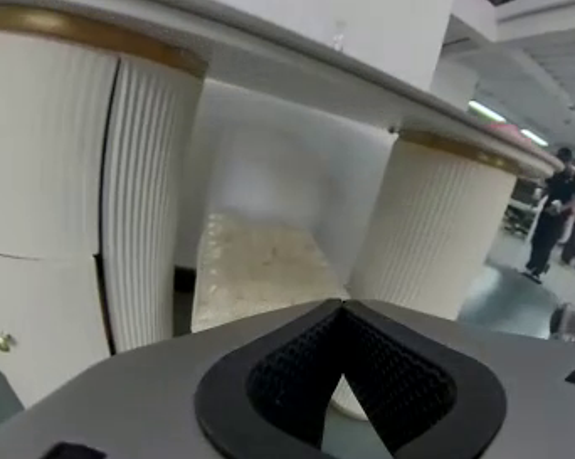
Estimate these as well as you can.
What's the straight distance from the point at <416, 384> over to the point at <506, 54>?
(A) 3.35 meters (B) 5.06 meters
=> A
Say whether the point at <471, 2> is located less than 0.61 meters from the camera that shot this.
(A) No (B) Yes
=> A
Estimate, in the real 3D scene, the distance from the point at <340, 44> to the point at <538, 74>.
(A) 1.71 meters (B) 6.18 meters (C) 11.75 meters (D) 3.25 meters
=> D
How much extra distance from the camera does the point at <506, 54> have compared with the point at <340, 44>?
(A) 0.30 meters (B) 1.06 meters (C) 0.56 meters (D) 0.16 meters
=> B
